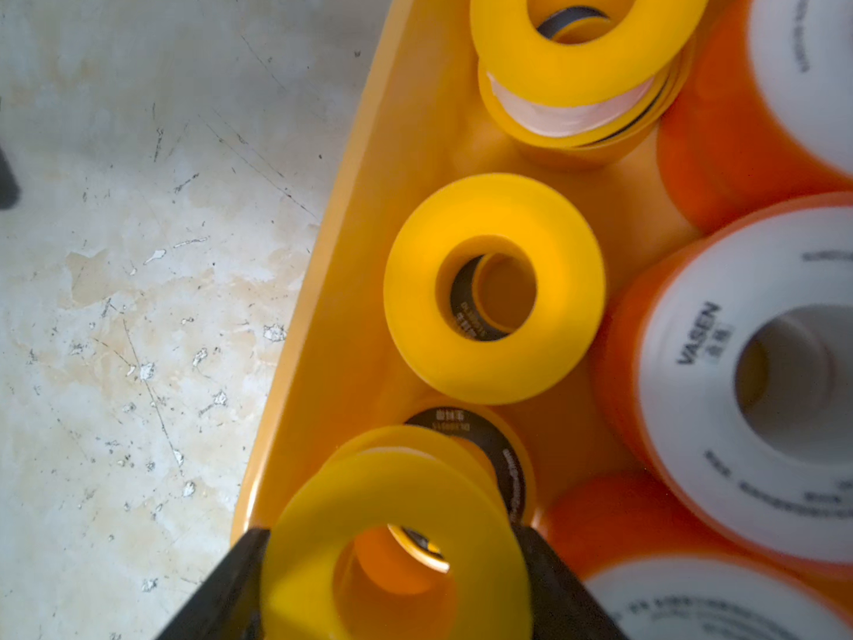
How wide should I open the fingers to get around the yellow spool near [491, 213]?
5.5 cm.
